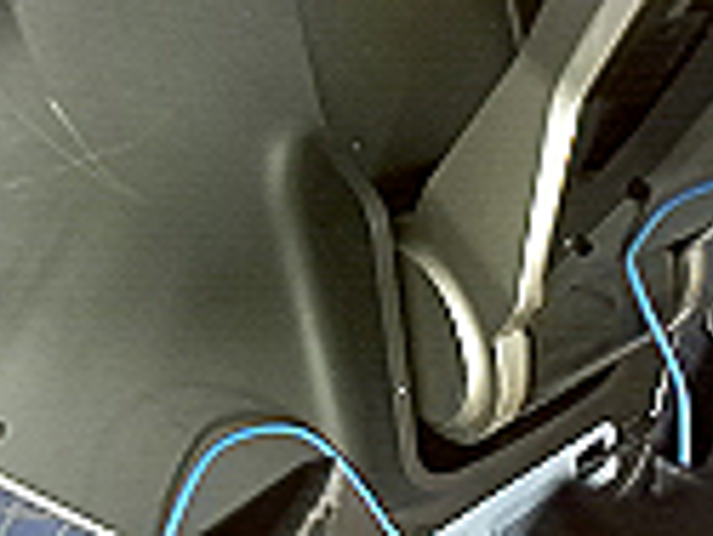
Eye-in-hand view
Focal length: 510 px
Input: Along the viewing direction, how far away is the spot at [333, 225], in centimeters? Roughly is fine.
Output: 26
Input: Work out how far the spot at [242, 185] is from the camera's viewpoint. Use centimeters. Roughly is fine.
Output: 26
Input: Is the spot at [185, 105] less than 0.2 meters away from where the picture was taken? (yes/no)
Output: No.
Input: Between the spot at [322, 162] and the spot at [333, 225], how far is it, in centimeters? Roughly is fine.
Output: 3
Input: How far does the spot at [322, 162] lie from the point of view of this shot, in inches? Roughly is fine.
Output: 10
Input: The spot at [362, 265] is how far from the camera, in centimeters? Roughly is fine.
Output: 25
